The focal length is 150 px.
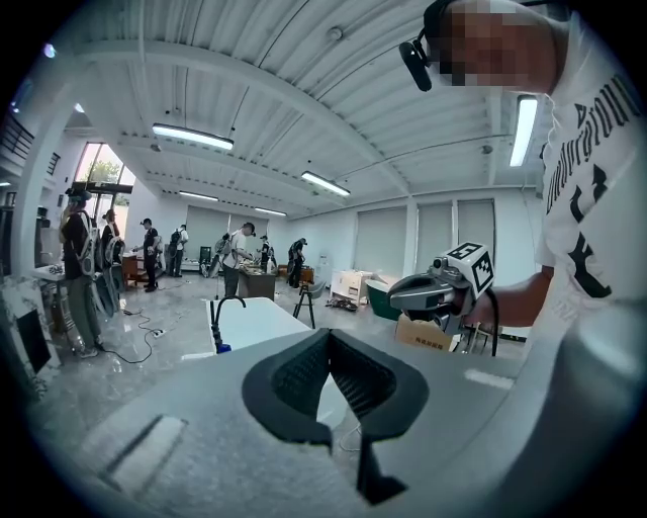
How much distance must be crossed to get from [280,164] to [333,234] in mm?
2915

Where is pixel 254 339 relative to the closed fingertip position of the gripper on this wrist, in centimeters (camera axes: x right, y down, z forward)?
(-53.2, 57.5, 88.0)

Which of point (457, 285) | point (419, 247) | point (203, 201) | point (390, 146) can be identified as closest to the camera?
point (457, 285)

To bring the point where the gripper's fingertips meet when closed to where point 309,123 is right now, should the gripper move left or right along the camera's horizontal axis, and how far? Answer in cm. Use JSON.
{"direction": "left", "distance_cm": 21.3}

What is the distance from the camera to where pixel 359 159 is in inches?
96.43

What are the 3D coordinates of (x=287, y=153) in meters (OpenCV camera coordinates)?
(-0.679, -1.869, 2.451)

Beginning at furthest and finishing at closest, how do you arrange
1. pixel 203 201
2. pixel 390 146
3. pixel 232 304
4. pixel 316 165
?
pixel 203 201, pixel 316 165, pixel 390 146, pixel 232 304

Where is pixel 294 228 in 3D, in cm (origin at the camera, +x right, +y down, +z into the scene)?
(-126.5, -113.9, 629.5)

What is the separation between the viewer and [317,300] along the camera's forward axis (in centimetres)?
392.4

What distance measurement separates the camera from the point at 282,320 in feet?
4.53

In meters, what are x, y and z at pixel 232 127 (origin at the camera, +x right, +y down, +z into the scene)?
(-1.384, -1.902, 1.667)

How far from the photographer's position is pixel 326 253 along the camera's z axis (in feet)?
17.76

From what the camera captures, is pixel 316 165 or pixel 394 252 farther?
pixel 394 252

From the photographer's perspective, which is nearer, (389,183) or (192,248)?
(389,183)

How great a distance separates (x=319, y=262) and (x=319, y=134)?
13.388 ft

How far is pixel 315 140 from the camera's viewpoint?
6.760 ft

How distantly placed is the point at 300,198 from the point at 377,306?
13.104 feet

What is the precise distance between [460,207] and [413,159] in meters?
1.58

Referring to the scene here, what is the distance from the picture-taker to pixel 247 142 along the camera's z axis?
6.801 feet

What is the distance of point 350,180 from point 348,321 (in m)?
3.08

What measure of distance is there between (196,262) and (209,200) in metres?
2.37

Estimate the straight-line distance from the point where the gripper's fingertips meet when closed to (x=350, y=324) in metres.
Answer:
2.91

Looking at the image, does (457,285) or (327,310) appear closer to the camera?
(457,285)

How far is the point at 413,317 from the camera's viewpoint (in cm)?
24.4

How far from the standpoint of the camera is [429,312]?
9.32 inches

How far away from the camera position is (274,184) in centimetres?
384.9

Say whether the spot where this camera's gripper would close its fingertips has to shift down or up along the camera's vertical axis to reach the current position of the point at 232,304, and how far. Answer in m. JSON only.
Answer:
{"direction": "down", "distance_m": 0.507}
